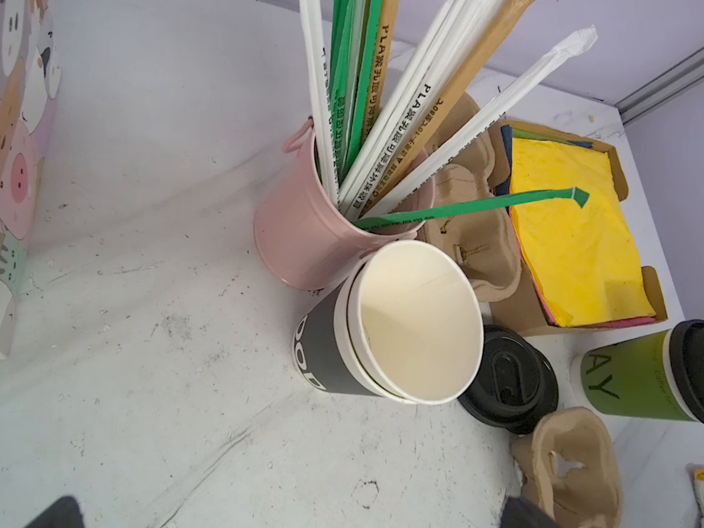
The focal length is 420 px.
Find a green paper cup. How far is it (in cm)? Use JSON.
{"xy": [684, 372], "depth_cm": 35.7}
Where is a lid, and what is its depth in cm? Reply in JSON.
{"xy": [511, 395], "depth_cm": 37.7}
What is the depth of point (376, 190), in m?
0.302
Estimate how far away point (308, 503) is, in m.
0.308
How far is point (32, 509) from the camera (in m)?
0.244
